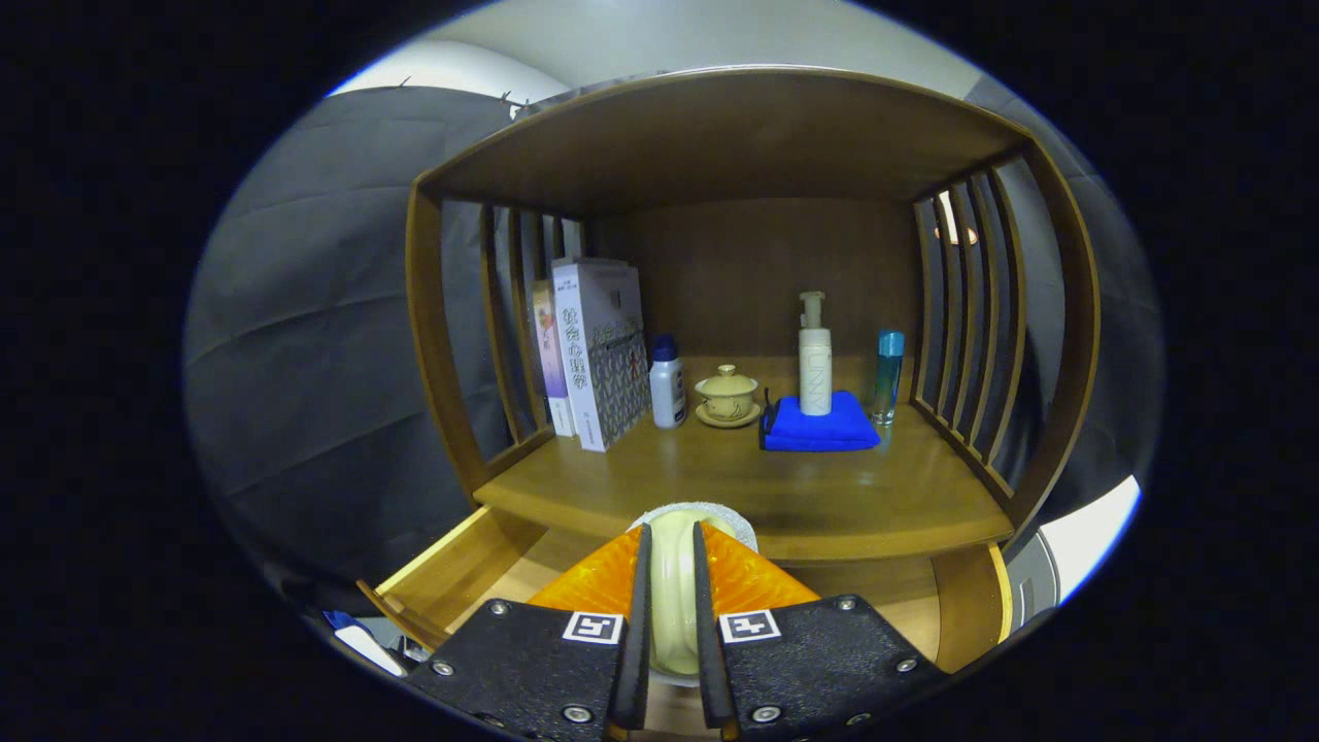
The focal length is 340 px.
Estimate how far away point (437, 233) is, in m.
0.241
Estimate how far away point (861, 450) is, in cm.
34.1
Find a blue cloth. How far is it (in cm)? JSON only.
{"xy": [819, 427], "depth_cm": 37.4}
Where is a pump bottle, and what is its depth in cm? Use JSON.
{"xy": [814, 356], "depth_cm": 40.9}
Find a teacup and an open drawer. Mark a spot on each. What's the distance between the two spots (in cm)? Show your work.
Teacup: at (728, 397), depth ≈ 41.6 cm
Open drawer: at (464, 572), depth ≈ 24.7 cm
Gap in the image plane ≈ 35.1 cm
Depth gap = 41.6 - 24.7 = 16.9 cm
Distance = √(gap in the image plane² + depth gap²) = √(35.1² + 16.9²) = 39.0 cm
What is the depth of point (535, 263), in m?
0.396
